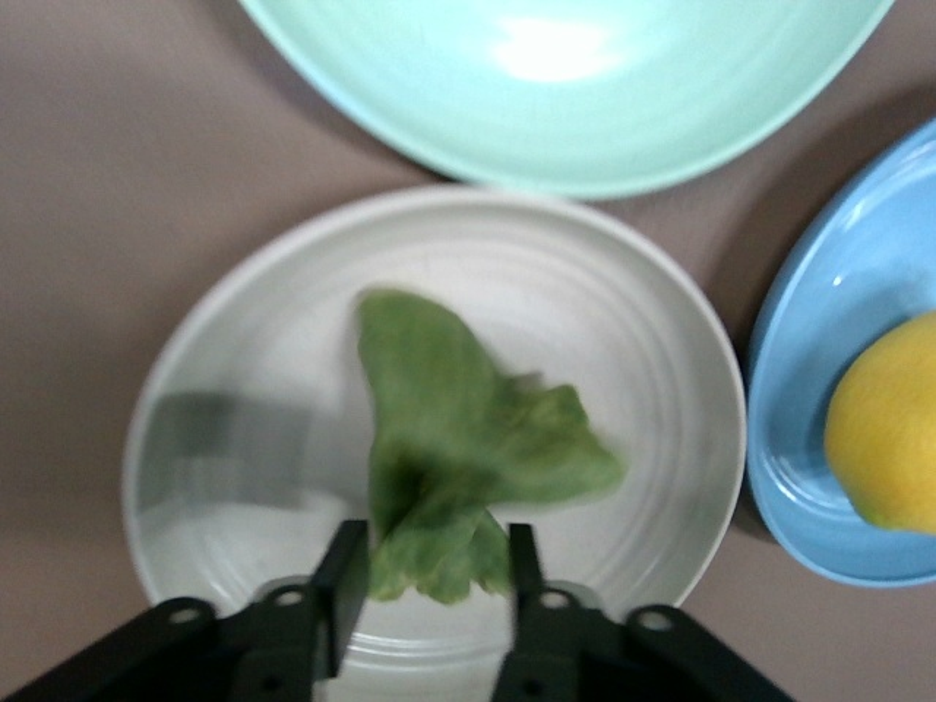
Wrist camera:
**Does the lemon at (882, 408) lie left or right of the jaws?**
Right

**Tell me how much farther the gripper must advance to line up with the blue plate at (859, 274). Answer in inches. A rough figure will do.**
2 in

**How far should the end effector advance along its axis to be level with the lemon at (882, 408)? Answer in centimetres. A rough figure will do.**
3 cm

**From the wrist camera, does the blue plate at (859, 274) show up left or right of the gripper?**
Right

